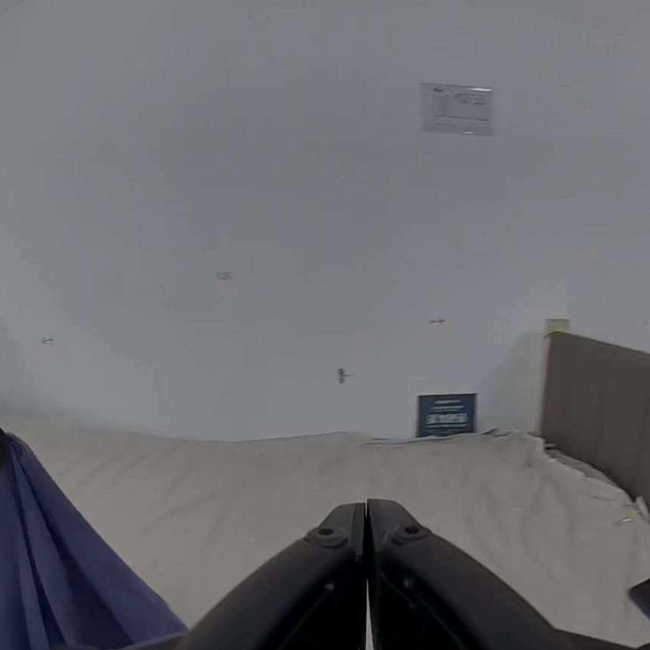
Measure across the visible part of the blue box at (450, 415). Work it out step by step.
True size ~ 17.4 cm
Endpoints: (418, 415), (475, 415)
Size in pixels = 475 - 418 = 57 px
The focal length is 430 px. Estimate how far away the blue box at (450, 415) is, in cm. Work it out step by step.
Depth = focal length * true size / size in pixels = 430 * 17.4 / 57 = 131.3 cm
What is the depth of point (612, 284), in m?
1.241
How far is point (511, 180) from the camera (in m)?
1.195
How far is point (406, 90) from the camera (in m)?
1.152
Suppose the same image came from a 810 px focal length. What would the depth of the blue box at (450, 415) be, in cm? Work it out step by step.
Depth = focal length * true size / size in pixels = 810 * 17.4 / 57 = 247.3 cm
